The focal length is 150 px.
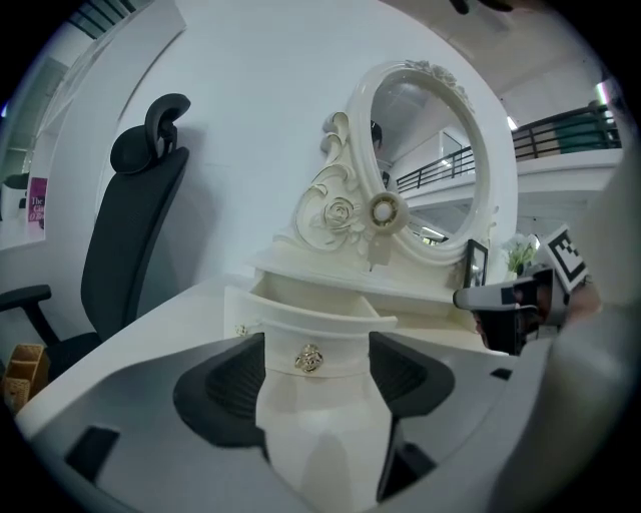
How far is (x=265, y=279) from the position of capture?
0.197 meters

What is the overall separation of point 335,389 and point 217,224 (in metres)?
0.392

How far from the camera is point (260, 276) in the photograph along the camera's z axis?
195 millimetres

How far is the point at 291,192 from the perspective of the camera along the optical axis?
1.064 ft

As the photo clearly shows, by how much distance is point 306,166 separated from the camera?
316 millimetres

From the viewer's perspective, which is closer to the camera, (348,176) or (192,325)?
(192,325)

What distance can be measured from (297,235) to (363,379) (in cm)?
26.3

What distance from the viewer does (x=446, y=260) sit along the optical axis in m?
0.339

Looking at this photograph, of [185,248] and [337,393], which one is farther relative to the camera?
[185,248]

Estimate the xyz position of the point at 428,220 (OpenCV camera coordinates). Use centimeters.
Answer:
(258.2, -88.6, 313.1)

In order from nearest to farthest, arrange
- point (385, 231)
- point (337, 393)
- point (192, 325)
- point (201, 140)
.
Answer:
1. point (337, 393)
2. point (192, 325)
3. point (385, 231)
4. point (201, 140)

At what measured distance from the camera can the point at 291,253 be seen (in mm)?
303

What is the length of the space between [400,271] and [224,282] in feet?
1.340

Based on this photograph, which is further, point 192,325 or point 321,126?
point 321,126

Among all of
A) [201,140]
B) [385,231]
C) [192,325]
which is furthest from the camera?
[201,140]

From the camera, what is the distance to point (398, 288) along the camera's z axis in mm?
223

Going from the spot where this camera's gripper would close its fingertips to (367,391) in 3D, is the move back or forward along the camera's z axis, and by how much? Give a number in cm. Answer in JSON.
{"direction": "forward", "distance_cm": 2.5}

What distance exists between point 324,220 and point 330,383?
26.5 cm

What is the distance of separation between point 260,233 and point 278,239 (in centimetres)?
6.2

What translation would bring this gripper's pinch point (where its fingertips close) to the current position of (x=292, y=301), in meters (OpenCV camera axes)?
(-0.047, 0.008, 0.097)

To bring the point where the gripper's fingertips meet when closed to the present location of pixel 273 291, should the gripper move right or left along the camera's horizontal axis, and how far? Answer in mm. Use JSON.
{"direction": "left", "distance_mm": 73}

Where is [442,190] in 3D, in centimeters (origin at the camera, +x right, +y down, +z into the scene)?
(254.9, -140.5, 251.3)

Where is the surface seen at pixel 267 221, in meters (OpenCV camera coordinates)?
(-0.120, -0.082, 0.331)

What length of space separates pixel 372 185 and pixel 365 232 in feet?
0.332

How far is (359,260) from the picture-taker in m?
0.329

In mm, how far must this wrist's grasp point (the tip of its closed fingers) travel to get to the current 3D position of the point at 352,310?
124

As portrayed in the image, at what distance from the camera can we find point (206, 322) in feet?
0.578
